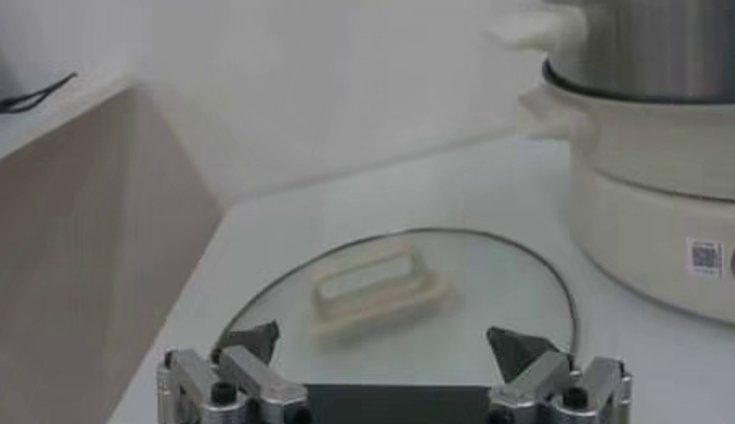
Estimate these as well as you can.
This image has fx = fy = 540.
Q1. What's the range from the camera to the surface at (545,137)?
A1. About 13.7 inches from the camera.

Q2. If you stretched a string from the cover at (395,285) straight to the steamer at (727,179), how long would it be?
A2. 8.6 inches or so.

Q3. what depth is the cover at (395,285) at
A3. It's about 15.6 inches away.

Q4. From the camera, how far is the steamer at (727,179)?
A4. Estimated at 10.9 inches.

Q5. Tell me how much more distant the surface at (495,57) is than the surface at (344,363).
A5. by 10.2 inches

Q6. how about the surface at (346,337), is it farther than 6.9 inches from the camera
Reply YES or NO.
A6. YES

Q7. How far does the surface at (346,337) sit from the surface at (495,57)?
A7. Somewhere around 16.1 inches.

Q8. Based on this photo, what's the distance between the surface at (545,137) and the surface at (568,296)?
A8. Estimated: 4.8 inches.

